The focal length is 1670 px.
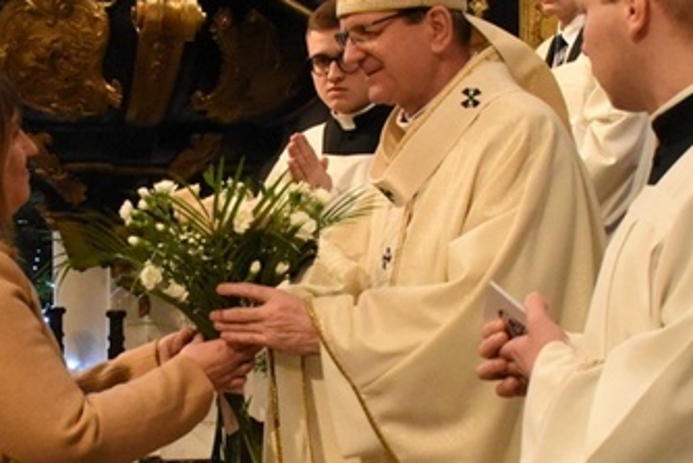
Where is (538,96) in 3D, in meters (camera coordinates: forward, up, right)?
(3.11, 0.25, 0.35)

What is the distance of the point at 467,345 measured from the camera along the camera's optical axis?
2.78 meters

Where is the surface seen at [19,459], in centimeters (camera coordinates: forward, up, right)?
(229, -32, -45)

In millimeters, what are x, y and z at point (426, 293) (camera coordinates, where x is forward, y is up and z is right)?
(2786, -103, 131)

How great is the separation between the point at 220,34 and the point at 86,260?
7.82ft

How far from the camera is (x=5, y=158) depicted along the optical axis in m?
2.38

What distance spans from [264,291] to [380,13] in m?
0.55

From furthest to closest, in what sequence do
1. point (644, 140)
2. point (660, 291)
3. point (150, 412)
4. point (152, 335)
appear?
point (152, 335) > point (644, 140) > point (150, 412) > point (660, 291)

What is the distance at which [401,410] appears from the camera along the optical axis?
2797mm

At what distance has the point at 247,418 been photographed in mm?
3320

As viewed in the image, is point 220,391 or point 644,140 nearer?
point 220,391

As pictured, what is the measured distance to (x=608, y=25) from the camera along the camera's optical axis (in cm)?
215

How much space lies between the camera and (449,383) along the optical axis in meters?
2.79

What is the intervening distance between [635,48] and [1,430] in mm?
982

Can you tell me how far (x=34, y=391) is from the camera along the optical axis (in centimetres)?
227

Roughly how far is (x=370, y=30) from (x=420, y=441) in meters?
0.74

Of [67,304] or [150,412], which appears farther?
[67,304]

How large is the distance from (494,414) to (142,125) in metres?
2.87

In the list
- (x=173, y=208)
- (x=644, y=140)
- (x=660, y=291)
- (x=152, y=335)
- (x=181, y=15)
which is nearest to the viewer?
(x=660, y=291)

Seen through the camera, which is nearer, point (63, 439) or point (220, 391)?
point (63, 439)

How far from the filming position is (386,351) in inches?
110

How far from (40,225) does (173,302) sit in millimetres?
8243

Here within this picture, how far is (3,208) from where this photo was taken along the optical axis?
7.83 ft
